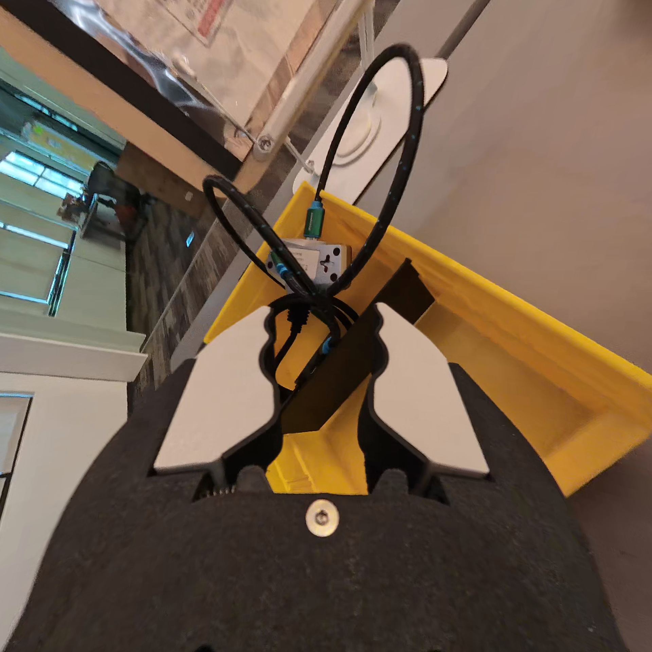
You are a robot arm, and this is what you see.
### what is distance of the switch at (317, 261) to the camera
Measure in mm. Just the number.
251

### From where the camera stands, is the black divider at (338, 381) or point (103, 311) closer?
black divider at (338, 381)

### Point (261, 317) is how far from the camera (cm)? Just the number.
11.4

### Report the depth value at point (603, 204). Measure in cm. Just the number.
19.8

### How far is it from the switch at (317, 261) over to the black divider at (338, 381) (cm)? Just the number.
11.3

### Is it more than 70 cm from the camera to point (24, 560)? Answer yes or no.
Yes

